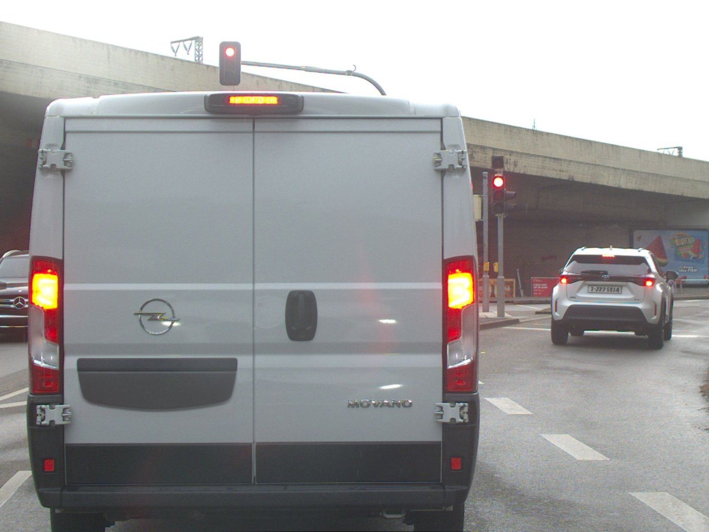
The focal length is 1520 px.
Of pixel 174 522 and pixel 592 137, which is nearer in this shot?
pixel 174 522

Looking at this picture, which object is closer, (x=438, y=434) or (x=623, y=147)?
(x=438, y=434)

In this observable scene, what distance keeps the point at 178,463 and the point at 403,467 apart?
0.98 meters

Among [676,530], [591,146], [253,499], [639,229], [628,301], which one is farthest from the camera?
[639,229]

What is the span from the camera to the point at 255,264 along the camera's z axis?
21.9 feet

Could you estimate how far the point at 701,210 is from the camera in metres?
72.0

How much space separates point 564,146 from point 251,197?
53.2m

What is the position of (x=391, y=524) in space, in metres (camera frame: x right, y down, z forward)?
(0.16, 1.15, 6.81)

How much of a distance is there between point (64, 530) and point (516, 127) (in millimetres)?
50418

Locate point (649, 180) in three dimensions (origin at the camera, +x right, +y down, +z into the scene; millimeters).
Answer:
(12533, -3601, 64609)

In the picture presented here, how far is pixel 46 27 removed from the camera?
38948 millimetres

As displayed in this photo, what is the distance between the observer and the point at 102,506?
21.5 feet

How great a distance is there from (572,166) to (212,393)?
5378 cm

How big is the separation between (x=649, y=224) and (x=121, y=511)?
220ft

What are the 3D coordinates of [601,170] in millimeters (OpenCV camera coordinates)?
(9965, -3804, 61319)

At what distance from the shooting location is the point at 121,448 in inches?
263

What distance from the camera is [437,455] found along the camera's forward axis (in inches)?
261

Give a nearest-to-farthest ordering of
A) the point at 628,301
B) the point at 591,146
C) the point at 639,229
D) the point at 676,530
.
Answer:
the point at 676,530, the point at 628,301, the point at 591,146, the point at 639,229

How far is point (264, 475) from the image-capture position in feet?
21.9

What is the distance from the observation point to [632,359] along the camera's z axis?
21.3m

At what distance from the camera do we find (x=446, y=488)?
6680mm

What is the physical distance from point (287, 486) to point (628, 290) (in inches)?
683
